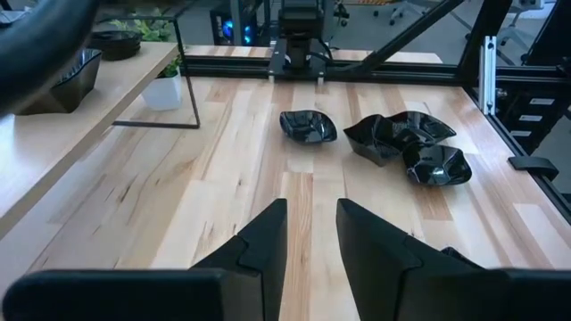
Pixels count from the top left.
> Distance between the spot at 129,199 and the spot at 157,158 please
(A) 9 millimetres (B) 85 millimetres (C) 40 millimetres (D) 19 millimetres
B
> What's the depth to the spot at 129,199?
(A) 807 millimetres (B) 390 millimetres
B
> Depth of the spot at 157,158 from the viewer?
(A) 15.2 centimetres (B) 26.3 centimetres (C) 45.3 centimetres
C
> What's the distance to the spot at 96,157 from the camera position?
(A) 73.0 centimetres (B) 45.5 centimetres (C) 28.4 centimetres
B
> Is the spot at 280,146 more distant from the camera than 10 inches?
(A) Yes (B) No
A
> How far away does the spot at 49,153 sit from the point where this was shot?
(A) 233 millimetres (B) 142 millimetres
A
